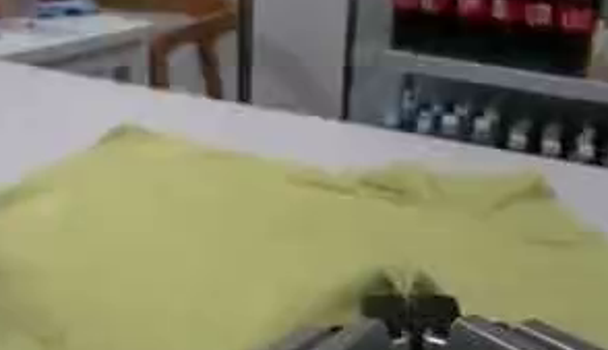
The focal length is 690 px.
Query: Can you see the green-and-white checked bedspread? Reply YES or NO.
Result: NO.
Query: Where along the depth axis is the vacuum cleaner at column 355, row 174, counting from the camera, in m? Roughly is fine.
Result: No vacuum cleaner visible.
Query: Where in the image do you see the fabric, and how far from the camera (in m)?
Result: column 178, row 255, 0.50 m
